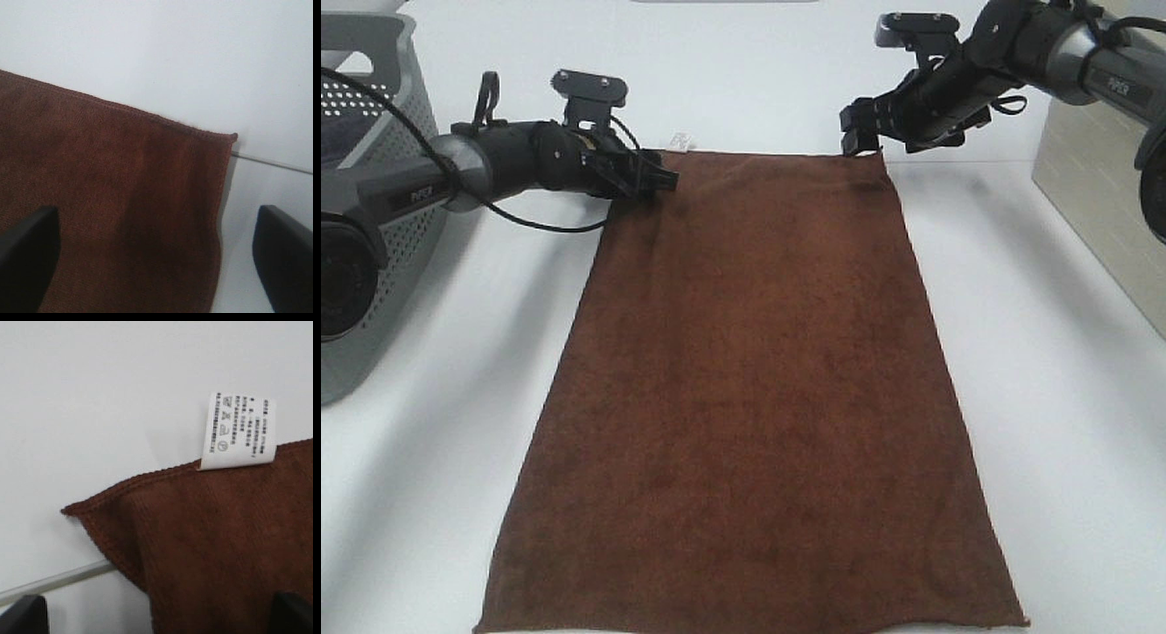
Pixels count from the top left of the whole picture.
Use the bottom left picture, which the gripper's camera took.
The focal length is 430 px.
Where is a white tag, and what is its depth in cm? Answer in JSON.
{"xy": [237, 431], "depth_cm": 16.2}
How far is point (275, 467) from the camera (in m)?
0.17
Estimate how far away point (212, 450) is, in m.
0.16
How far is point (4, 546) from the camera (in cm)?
15.2
